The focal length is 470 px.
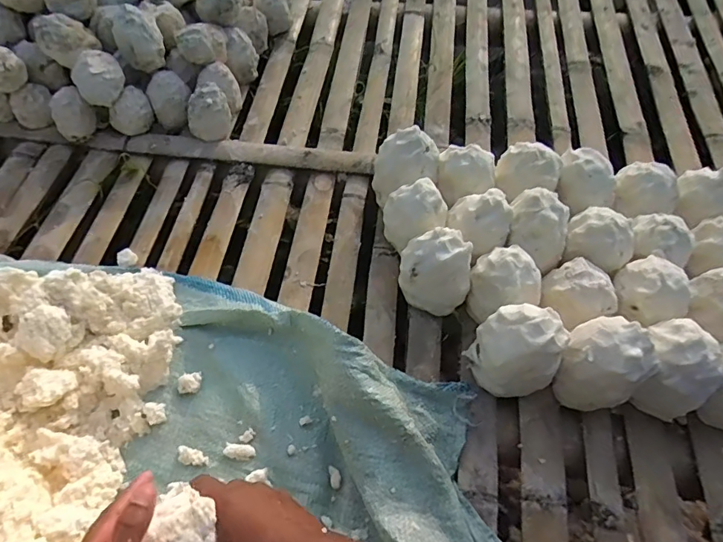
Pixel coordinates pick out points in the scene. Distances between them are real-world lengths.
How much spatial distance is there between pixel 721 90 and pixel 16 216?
3.950ft

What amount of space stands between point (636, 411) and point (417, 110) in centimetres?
56.9

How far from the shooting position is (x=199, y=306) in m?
0.59

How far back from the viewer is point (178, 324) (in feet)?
1.91

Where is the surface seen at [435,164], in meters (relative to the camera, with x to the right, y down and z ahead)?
(0.101, -0.146, 0.649)

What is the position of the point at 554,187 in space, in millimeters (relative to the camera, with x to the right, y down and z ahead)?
(253, -110, 631)

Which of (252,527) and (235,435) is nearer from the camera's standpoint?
(252,527)

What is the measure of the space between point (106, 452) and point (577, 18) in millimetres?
1103

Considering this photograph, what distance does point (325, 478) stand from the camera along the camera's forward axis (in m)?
0.52

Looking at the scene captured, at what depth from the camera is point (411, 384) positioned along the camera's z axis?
1.791 ft

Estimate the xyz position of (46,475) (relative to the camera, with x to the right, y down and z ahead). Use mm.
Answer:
(-321, 208, 466)

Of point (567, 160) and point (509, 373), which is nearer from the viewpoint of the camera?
point (509, 373)

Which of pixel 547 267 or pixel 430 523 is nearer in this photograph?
pixel 430 523

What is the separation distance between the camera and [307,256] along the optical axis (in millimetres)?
662

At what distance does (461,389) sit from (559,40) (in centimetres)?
75.7

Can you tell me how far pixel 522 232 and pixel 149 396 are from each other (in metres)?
0.49

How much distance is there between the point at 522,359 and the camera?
0.49 m

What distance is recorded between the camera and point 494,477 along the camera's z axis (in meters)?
0.52

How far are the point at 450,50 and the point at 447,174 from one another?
1.277ft

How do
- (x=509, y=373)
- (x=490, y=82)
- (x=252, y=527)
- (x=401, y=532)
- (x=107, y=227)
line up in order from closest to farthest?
(x=252, y=527) → (x=401, y=532) → (x=509, y=373) → (x=107, y=227) → (x=490, y=82)

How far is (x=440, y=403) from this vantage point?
547mm

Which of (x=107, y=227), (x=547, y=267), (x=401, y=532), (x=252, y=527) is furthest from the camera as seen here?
(x=107, y=227)

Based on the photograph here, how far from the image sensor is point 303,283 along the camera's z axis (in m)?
0.64
